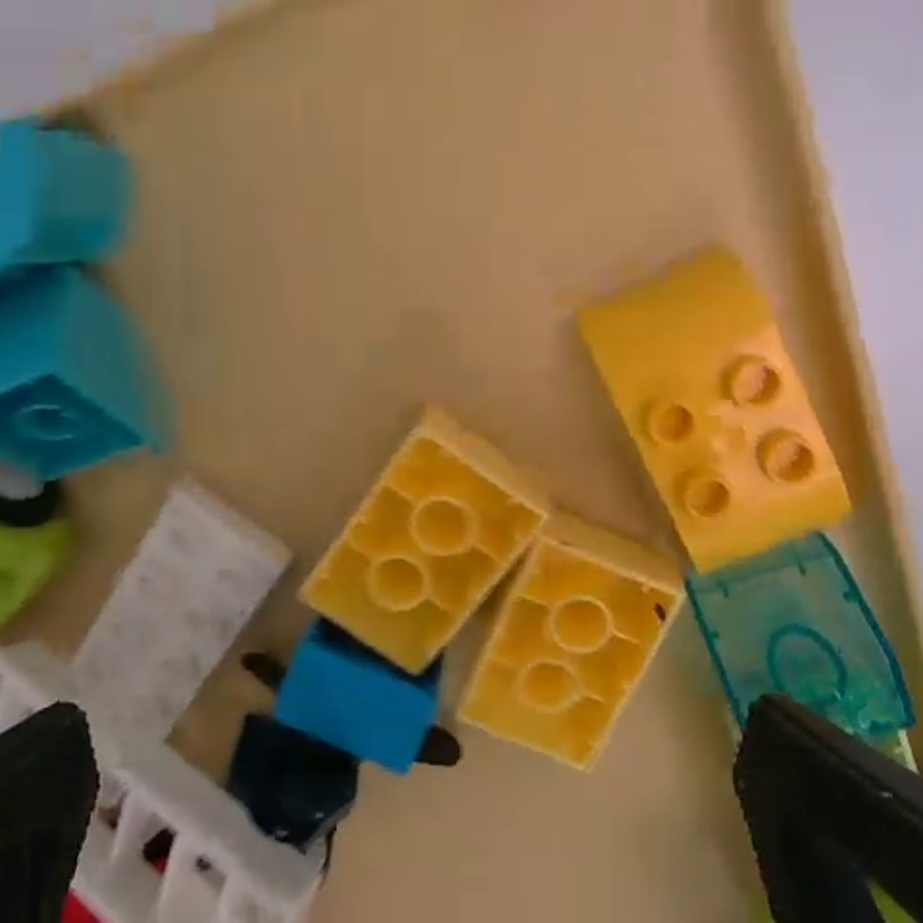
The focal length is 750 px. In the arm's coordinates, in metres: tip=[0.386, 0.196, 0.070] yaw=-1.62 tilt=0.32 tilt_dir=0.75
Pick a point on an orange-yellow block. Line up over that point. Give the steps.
Orange-yellow block: at (716, 406)
Going straight down, the gripper lands at: (491, 557)
Offset right in the picture ≈ 0.042 m
Offset up in the picture ≈ 0.033 m
Picture right, in the arm's axes = (cos(yaw), sin(yaw)) = (cos(-1.62), sin(-1.62)) = (-0.049, -0.999)
Picture up, in the arm's axes = (-sin(yaw), cos(yaw)) = (0.999, -0.049)
Move = offset right × picture right + offset up × picture up = 0.042 × (-0.049, -0.999) + 0.033 × (0.999, -0.049) = (0.031, -0.044) m
Goal = tip + move = (0.386, 0.196) + (0.031, -0.044) = (0.417, 0.152) m
Distance to move = √(0.031² + (-0.044)²) = 0.054 m
Lined up before the move (within 0.02 m)? 0.054 ≥ 0.02, so no
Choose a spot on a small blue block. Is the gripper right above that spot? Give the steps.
Small blue block: at (362, 697)
Going straight down, the gripper lands at: (491, 557)
Offset right in the picture ≈ -0.026 m
Offset up in the picture ≈ -0.030 m
Picture right, in the arm's axes = (cos(yaw), sin(yaw)) = (cos(-1.62), sin(-1.62)) = (-0.049, -0.999)
Picture up, in the arm's axes = (-sin(yaw), cos(yaw)) = (0.999, -0.049)
Move = offset right × picture right + offset up × picture up = -0.026 × (-0.049, -0.999) + (-0.030) × (0.999, -0.049) = (-0.029, 0.027) m
Goal = tip + move = (0.386, 0.196) + (-0.029, 0.027) = (0.357, 0.223) m
Distance to move = √((-0.029)² + 0.027²) = 0.040 m
Lined up (within 0.02 m)? 0.040 ≥ 0.02, so no
